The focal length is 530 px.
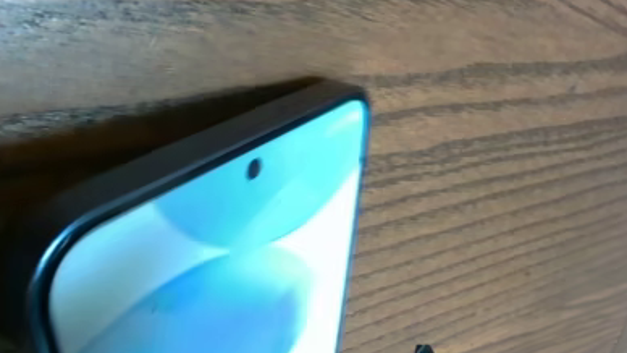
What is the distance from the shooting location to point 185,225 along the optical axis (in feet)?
0.254

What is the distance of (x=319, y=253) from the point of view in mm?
108

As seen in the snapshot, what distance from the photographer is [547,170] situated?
195 millimetres

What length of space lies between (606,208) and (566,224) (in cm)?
4.0

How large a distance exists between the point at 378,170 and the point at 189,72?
6.0 centimetres

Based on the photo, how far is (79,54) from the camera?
0.242 ft

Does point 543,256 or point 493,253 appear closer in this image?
point 493,253

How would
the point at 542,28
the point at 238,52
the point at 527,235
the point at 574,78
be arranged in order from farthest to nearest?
the point at 527,235
the point at 574,78
the point at 542,28
the point at 238,52

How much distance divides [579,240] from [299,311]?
0.188 m

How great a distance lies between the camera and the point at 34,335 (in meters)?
0.064

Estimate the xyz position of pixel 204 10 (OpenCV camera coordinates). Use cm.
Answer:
(-1.8, -2.7, 8.4)

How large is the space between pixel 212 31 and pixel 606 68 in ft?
0.519

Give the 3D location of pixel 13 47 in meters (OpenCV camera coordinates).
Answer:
(-0.041, -0.017, 0.068)

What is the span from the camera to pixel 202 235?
8.1 cm

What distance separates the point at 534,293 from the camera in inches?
9.55

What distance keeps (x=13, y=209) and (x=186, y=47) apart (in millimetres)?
37

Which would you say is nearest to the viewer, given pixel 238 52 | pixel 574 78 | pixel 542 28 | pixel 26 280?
pixel 26 280

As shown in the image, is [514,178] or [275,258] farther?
[514,178]

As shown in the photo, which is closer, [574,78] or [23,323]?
[23,323]

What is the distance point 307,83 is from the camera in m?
0.105

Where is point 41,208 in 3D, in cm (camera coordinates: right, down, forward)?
(-4.1, 0.5, 7.5)

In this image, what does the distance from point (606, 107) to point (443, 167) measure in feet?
0.311

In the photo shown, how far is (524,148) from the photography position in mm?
177
